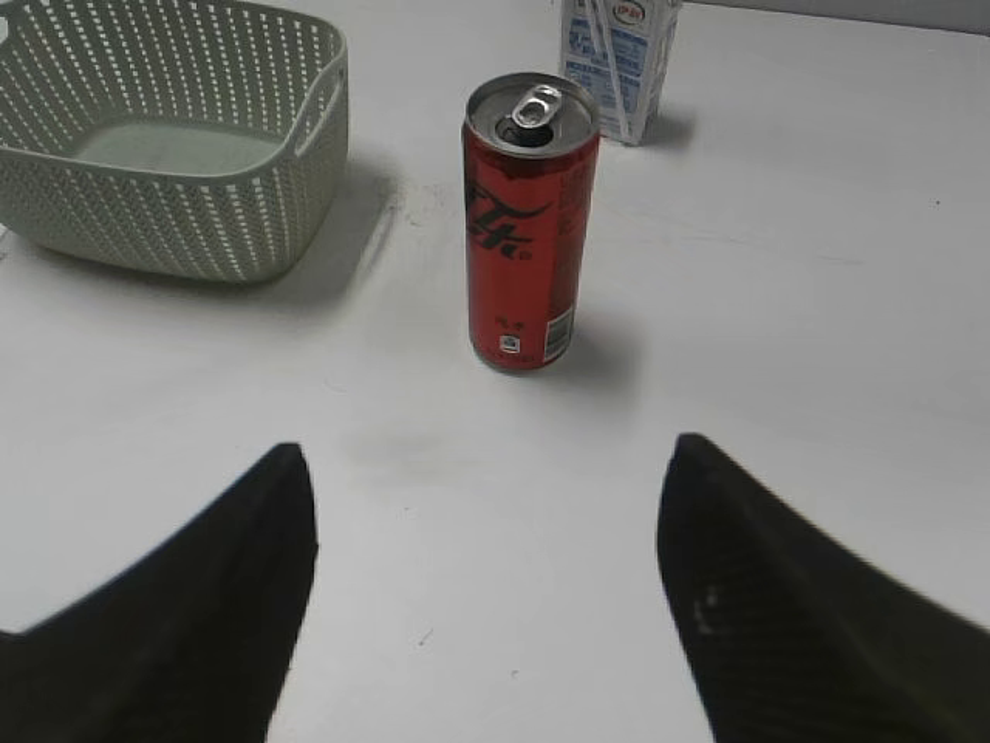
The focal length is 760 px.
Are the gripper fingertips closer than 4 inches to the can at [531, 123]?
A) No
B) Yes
A
